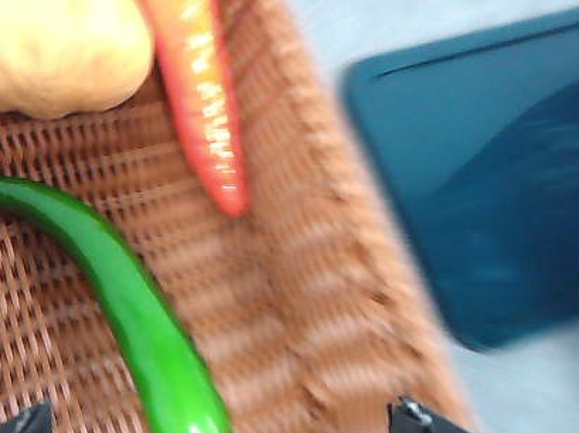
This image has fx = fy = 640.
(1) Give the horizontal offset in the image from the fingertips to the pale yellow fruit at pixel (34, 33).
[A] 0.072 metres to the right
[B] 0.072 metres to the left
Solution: B
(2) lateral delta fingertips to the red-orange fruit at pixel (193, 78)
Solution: 0.013 metres to the left
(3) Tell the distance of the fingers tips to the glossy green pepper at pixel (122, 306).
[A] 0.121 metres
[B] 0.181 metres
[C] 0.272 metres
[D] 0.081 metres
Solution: A
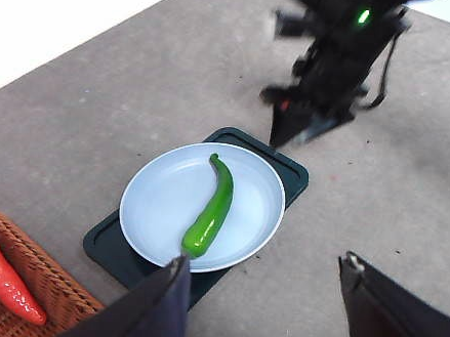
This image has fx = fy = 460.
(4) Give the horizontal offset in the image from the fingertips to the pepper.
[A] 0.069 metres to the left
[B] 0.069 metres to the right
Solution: A
